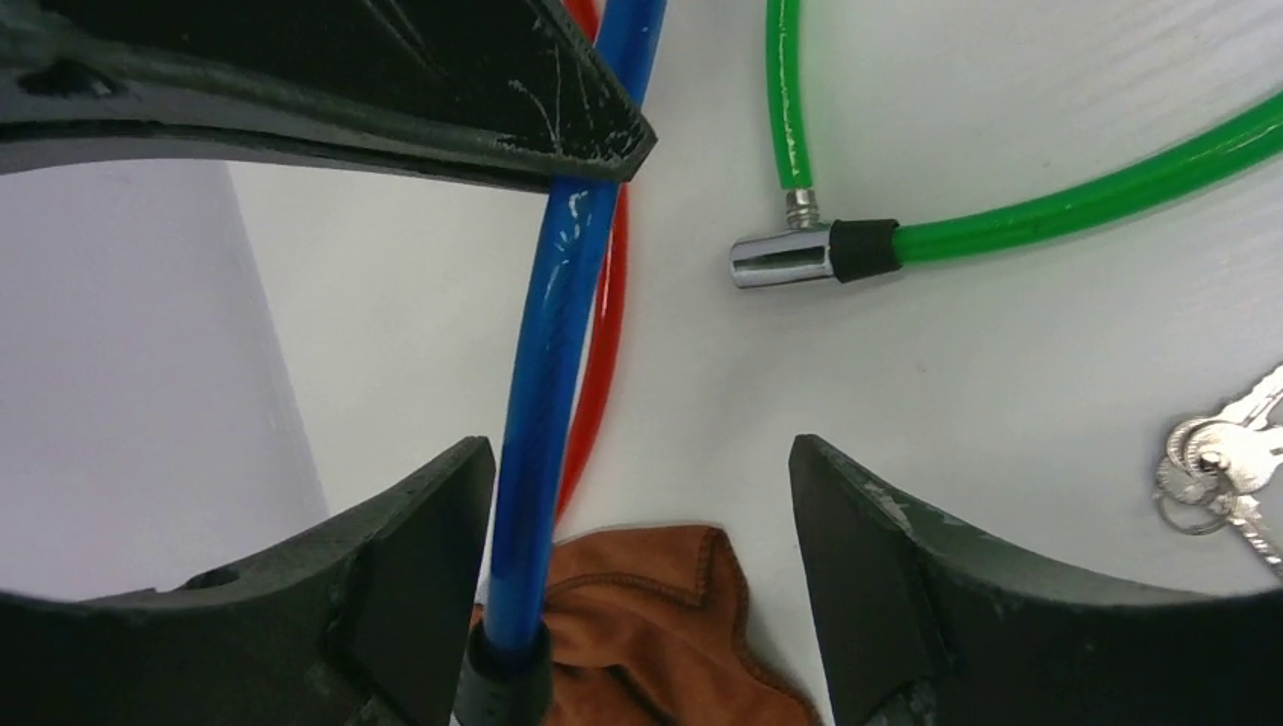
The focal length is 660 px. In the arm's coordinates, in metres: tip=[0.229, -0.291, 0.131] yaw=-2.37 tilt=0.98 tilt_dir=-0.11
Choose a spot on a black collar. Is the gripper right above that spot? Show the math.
Black collar: pixel (507, 682)
Spot straight below the gripper: (643, 446)
Error right in the image: about -0.006 m
Error up in the image: about -0.045 m
Image right, in the arm's axes = (cos(yaw), sin(yaw)) = (cos(-2.37), sin(-2.37)) = (-0.717, -0.697)
Image up, in the arm's axes = (-sin(yaw), cos(yaw)) = (0.697, -0.717)
Move = error right * image right + error up * image up = -0.006 * (-0.717, -0.697) + (-0.045) * (0.697, -0.717) = (-0.027, 0.036) m
Target = tip + move = (0.229, -0.291) + (-0.027, 0.036) = (0.202, -0.255) m
Length of the move = sqrt((-0.027)^2 + 0.036^2) = 0.045 m
Lined up (within 0.02 m)? 0.045 >= 0.02, so no
